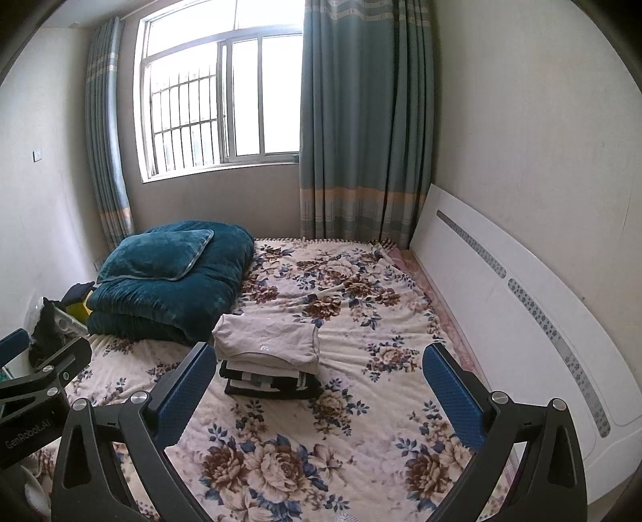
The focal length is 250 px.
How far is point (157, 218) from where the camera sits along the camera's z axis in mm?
1781

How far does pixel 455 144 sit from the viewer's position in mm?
1107

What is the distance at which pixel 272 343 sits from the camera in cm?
67.5

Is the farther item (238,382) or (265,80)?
(265,80)

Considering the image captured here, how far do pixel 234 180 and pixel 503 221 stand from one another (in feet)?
5.525

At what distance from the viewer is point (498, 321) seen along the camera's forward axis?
2.430ft

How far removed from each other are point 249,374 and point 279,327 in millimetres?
171

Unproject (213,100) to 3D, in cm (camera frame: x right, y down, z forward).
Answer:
(-81.6, -130.4, 143.5)

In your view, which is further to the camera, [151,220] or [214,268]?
[151,220]

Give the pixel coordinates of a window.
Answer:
[221, 105]

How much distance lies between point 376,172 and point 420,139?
37.4 centimetres

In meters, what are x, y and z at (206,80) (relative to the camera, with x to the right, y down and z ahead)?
(-0.879, -1.481, 1.336)

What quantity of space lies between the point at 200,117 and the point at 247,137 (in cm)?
48.0

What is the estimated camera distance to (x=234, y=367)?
63.5cm

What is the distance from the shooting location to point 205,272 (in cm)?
98.0

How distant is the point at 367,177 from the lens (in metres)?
1.519

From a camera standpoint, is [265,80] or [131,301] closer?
[131,301]

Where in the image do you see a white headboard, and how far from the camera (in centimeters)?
[502,321], 72.3 centimeters

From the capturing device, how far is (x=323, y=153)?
141.5 cm
